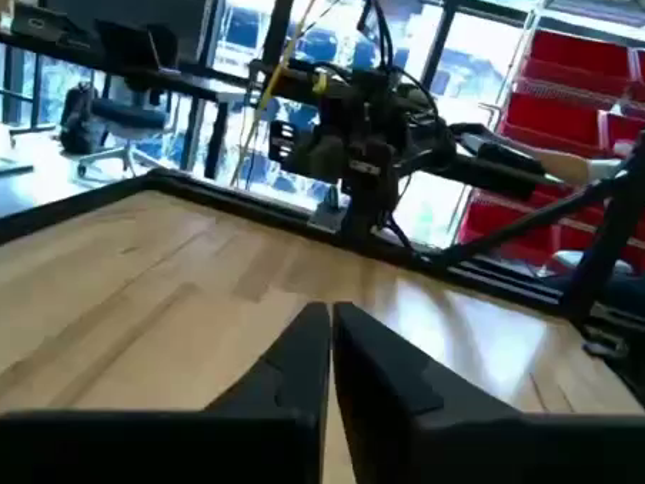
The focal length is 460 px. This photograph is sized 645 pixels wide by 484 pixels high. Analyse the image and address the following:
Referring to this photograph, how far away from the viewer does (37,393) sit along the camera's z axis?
1.024ft

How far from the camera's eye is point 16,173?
310.0cm

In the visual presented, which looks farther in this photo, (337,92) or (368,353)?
(337,92)

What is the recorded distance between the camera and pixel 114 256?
52.3cm

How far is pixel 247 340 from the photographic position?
448 millimetres

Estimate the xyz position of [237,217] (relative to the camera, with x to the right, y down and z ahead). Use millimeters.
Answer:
(-145, -41, 776)

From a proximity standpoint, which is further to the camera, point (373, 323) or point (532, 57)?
point (532, 57)

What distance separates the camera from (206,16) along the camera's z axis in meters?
2.29

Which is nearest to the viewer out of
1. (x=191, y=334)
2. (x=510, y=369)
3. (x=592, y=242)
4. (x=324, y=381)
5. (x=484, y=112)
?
(x=324, y=381)

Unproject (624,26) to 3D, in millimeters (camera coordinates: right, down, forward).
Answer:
(1230, -882, 1981)

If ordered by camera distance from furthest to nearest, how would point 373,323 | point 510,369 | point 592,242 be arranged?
point 592,242, point 510,369, point 373,323

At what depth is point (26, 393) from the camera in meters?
0.31

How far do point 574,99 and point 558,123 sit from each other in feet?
0.37

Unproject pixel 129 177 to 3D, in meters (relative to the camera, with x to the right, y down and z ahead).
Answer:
(-0.318, -0.105, 0.737)

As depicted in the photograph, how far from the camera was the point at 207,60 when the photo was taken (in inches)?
93.31

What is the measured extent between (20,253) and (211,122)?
4.971ft

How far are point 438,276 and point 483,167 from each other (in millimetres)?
377

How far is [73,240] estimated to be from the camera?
53.0cm

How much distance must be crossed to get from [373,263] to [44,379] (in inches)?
20.05

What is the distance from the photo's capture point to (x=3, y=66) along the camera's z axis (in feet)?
11.00

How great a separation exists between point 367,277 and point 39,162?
11.627 ft

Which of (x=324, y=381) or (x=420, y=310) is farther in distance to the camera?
(x=420, y=310)

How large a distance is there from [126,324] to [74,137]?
345.3 centimetres
